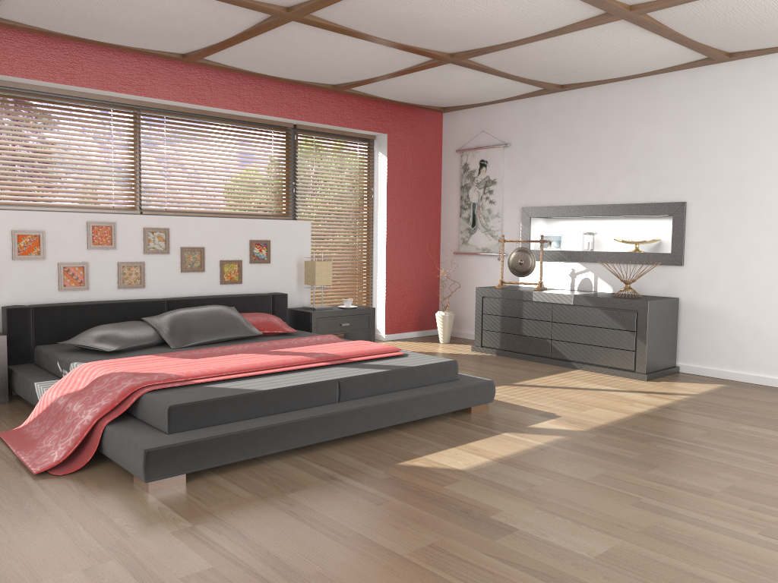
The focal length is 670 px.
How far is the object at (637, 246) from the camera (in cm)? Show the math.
Edges: (614, 239), (661, 240)
Physical span ~ 40.5 cm
Apparent span = sqrt((661 - 614)**2 + (240 - 239)**2) = 47 px
Distance = focal length * physical span / apparent span = 670 * 40.5 / 47 = 577.3 cm
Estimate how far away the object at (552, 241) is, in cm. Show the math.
Edges: (543, 238), (561, 238)
Physical span ~ 17.4 cm
Apparent span = 561 - 543 = 18 px
Distance = focal length * physical span / apparent span = 670 * 17.4 / 18 = 647.7 cm
